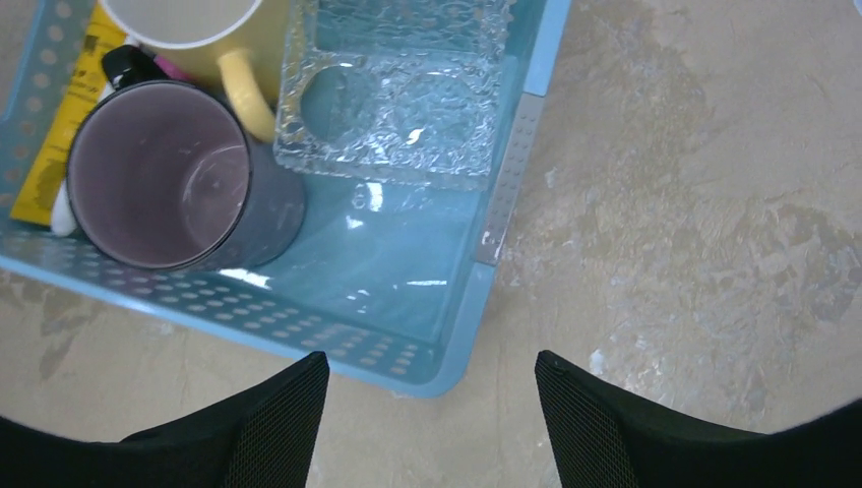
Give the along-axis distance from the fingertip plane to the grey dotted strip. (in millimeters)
79 mm
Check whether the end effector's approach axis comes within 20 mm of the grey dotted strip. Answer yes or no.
No
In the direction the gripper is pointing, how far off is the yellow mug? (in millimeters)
114 mm
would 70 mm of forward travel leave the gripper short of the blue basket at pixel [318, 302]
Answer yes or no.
Yes
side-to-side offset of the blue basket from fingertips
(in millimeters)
Left 74 mm
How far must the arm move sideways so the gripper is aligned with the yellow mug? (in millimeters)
Left 90 mm
